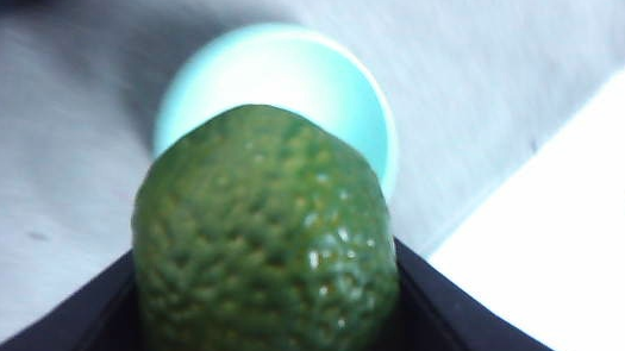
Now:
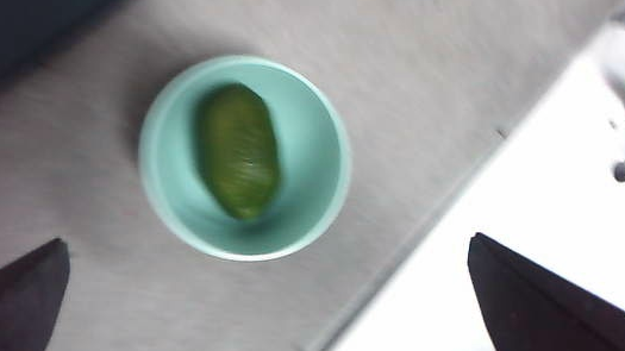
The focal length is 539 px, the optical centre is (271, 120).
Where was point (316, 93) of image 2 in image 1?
[369, 88]
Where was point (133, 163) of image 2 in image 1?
[135, 136]
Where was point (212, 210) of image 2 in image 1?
hidden
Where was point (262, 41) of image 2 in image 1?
[302, 11]
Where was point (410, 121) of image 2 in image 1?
[446, 127]
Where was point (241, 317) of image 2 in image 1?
hidden
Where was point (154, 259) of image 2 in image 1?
hidden
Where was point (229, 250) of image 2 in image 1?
hidden
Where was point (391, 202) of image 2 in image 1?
[414, 215]
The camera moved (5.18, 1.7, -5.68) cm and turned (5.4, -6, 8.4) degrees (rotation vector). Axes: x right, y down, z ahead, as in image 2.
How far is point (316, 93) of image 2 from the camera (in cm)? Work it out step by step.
Same point in image 1: (369, 88)
Lens distortion: small
With the camera's turn undone = (369, 88) rotated by (-5.4, 6, -8.4) degrees = (426, 120)
Shift in x = 426 - 316 = 110 px
Pixels from centre = 426 - 271 = 155 px
Depth = (focal length * move right - pixels from centre * move ahead) / shift = (539 * 5.18 - 155 * (-5.68)) / 110 = (2792.02 - (-880.4)) / 110 = 3672.42 / 110 = 33.4 cm
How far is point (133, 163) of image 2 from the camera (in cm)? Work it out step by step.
Same point in image 1: (135, 136)
Lens distortion: small
With the camera's turn undone = (135, 136) rotated by (-5.4, 6, -8.4) degrees = (200, 202)
Shift in x = 200 - 133 = 67 px
Pixels from centre = 200 - 271 = -71 px
Depth = (focal length * move right - pixels from centre * move ahead) / shift = (539 * 5.18 - (-71) * (-5.68)) / 67 = (2792.02 - 403.28) / 67 = 2388.74 / 67 = 35.7 cm
